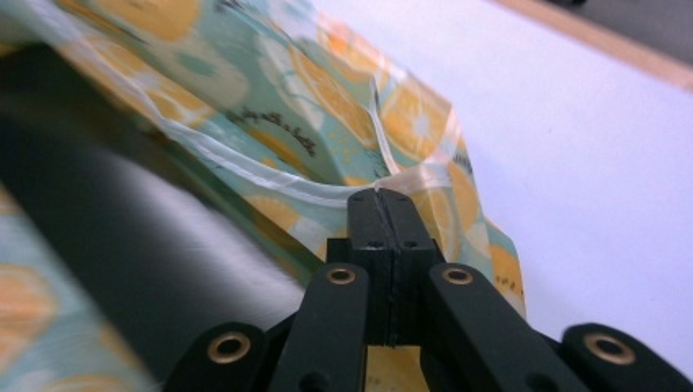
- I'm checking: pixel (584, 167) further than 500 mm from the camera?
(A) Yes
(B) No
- B
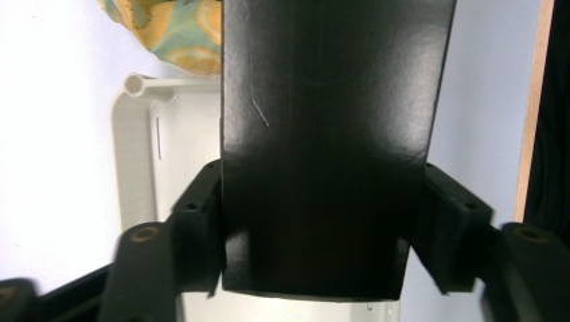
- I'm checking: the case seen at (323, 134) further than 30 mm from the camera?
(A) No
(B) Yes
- B
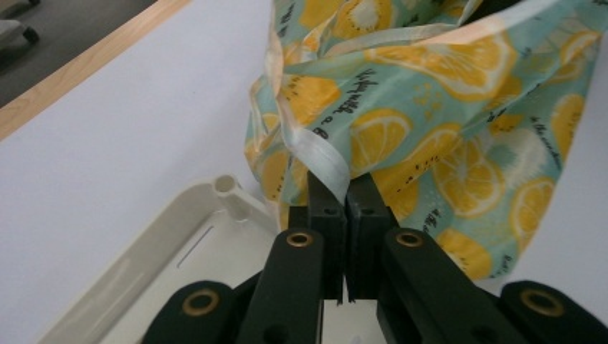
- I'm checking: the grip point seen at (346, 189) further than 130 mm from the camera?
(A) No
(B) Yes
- A
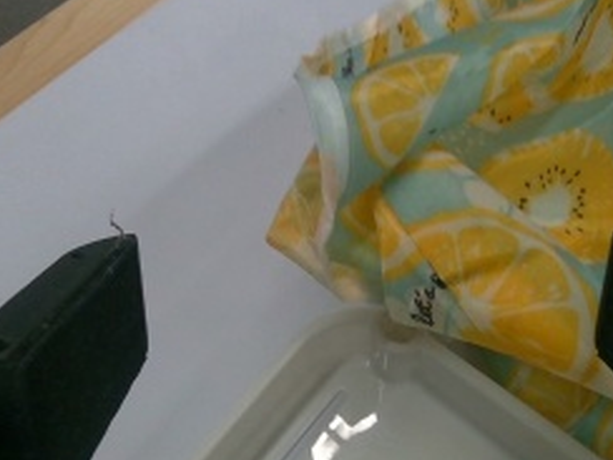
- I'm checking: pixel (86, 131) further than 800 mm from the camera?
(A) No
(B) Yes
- A
